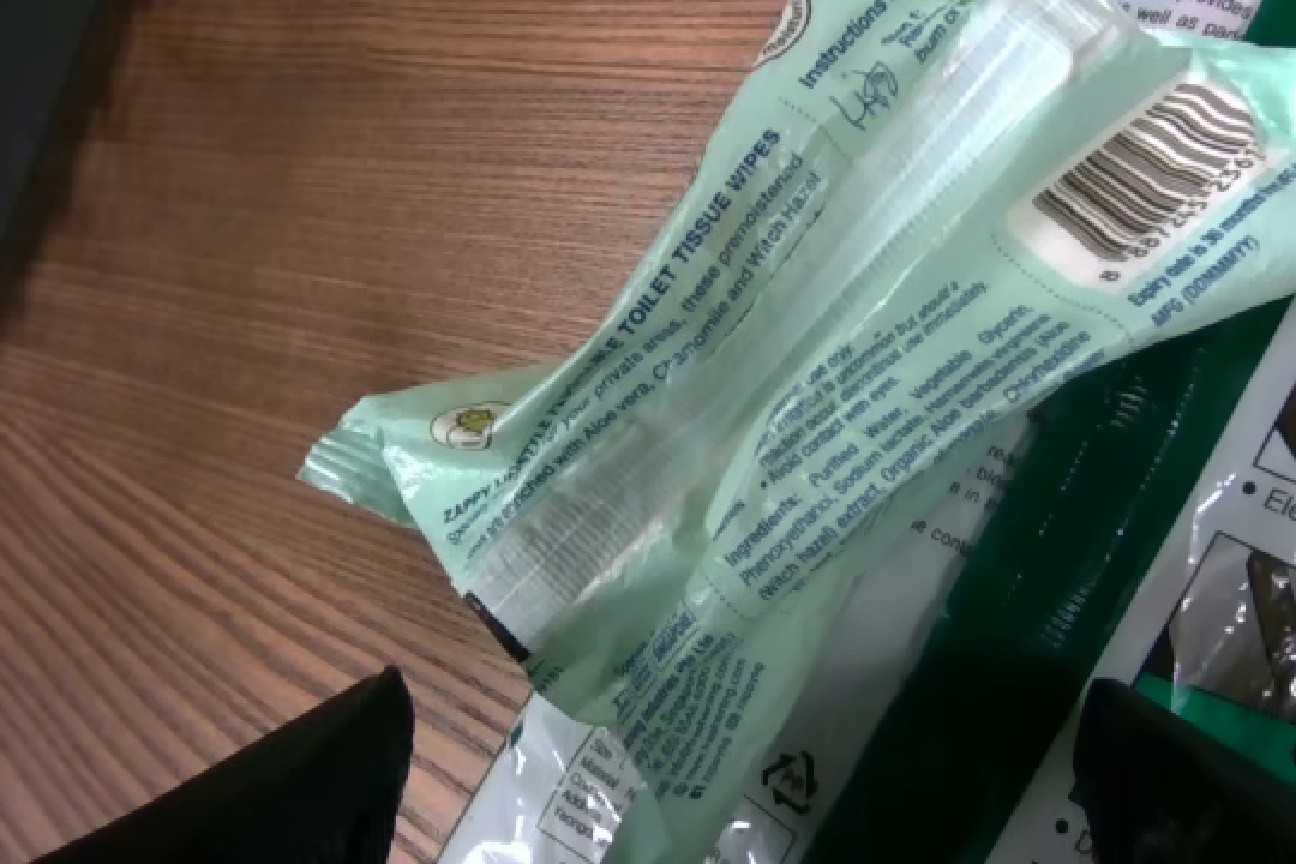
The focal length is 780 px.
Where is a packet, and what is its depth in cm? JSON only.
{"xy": [812, 370], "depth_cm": 8.3}
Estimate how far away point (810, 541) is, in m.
0.080
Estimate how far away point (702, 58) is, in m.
0.157
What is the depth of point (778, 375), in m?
0.085
